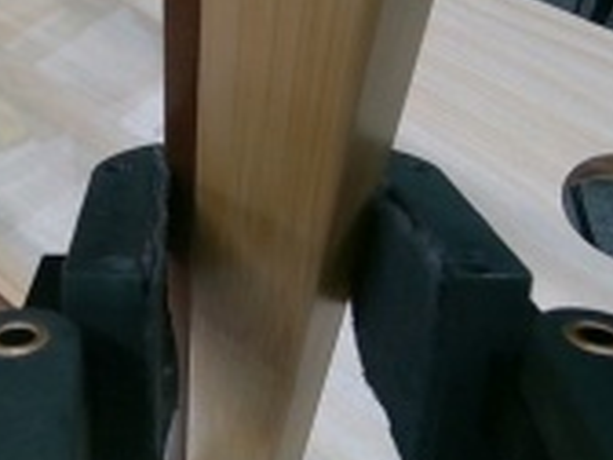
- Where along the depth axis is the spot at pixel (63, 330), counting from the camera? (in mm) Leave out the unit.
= 68
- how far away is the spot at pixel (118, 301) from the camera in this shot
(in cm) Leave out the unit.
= 7.2
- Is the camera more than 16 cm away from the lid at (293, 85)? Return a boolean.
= false
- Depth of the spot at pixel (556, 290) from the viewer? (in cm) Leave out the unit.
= 30.5
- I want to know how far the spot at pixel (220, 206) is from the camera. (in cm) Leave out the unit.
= 9.0
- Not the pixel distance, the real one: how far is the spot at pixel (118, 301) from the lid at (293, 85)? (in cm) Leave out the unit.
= 2.6
